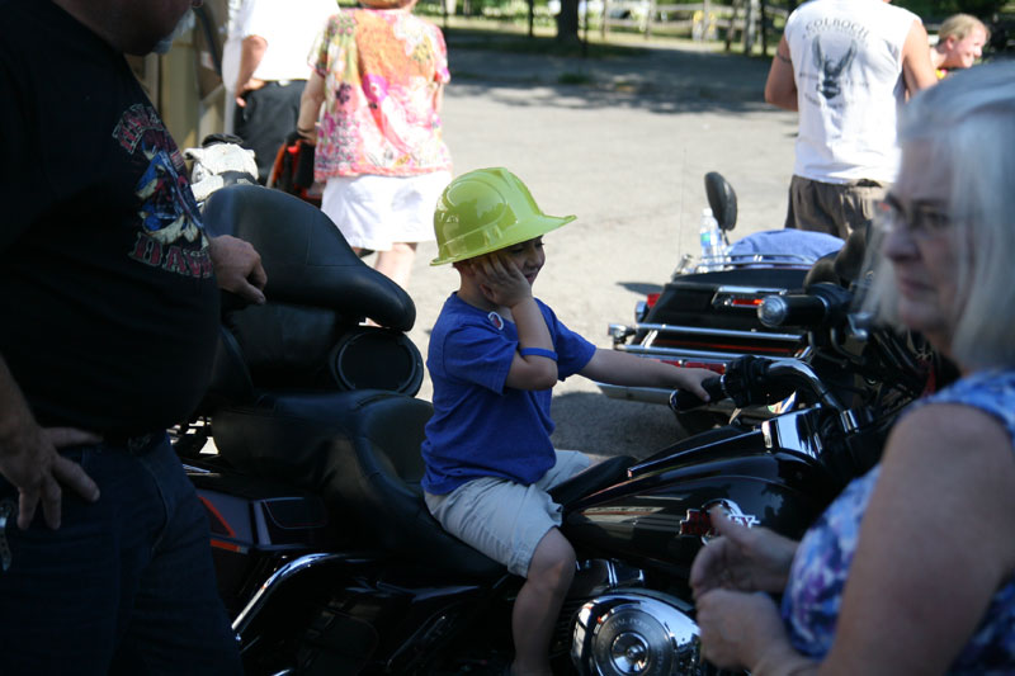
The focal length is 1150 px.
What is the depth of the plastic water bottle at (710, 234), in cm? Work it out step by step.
Opposite edges: (707, 207), (714, 260)
True span ≈ 22.5 cm
Span in the image = √((714 - 707)² + (260 - 207)²) = 53 px
Depth = focal length · true span / span in the image = 1150 · 22.5 / 53 = 488.2 cm
